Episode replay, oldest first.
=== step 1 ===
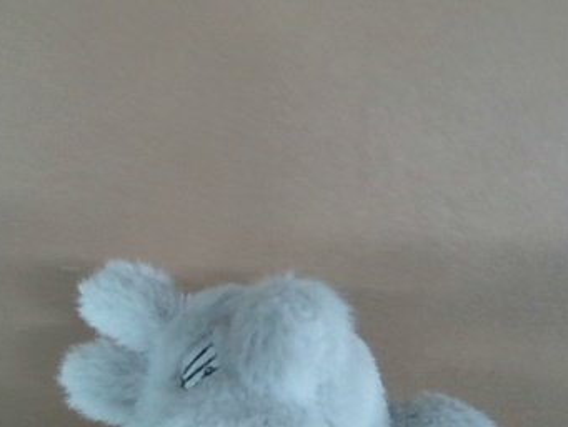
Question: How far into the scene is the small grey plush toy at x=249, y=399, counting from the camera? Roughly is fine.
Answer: 127 mm

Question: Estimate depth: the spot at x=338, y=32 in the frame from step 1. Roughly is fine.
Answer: 228 mm

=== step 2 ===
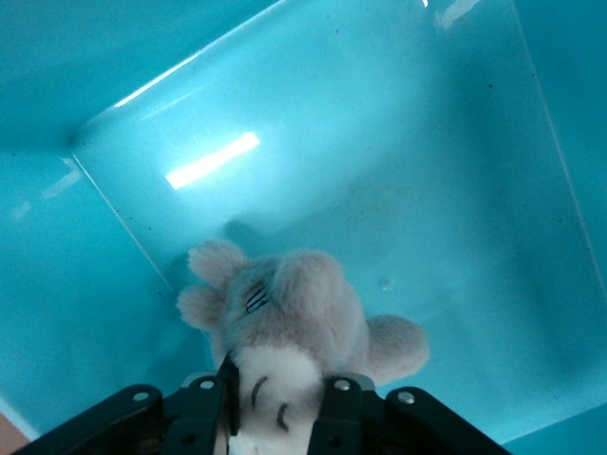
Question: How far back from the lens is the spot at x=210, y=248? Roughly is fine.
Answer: 183 mm

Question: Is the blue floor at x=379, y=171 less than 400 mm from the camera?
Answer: yes

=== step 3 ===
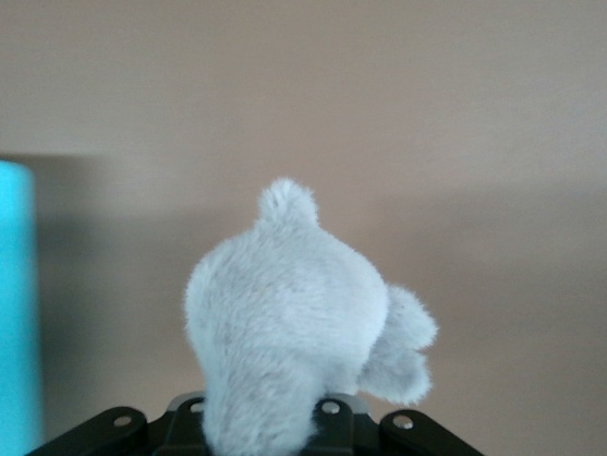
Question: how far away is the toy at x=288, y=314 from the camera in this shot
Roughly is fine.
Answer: 125 mm

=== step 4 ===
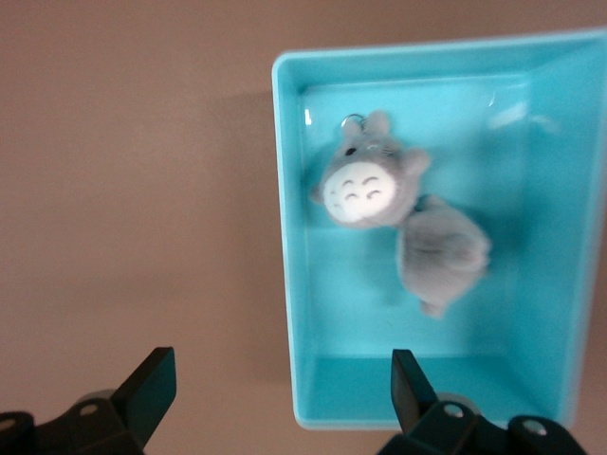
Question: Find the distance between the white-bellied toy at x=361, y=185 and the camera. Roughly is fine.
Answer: 313 mm

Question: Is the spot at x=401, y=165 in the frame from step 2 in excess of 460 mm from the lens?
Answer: no

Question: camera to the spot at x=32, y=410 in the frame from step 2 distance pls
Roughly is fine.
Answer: 116 mm

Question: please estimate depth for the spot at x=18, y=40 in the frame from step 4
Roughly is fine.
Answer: 370 mm

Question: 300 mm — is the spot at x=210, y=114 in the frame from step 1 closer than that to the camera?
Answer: yes

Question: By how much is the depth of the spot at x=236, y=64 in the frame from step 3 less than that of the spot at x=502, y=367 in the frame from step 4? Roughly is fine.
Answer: 85 mm

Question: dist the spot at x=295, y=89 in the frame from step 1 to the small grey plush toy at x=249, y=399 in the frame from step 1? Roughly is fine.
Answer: 128 mm

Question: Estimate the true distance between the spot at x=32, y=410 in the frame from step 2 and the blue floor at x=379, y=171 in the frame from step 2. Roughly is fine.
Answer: 170 mm

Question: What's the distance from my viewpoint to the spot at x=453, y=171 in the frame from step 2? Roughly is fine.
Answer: 191 mm

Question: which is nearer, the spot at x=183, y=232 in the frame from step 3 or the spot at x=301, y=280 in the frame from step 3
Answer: the spot at x=301, y=280 in the frame from step 3

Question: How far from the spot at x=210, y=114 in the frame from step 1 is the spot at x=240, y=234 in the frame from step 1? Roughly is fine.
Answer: 42 mm

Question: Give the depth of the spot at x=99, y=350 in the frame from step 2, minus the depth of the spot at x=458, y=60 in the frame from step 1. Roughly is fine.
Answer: -87 mm

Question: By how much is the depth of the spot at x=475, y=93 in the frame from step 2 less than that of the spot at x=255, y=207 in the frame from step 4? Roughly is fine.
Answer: 218 mm

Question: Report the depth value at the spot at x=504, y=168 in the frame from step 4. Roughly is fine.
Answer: 370 mm

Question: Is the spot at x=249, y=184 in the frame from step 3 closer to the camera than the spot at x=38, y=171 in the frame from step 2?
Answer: no

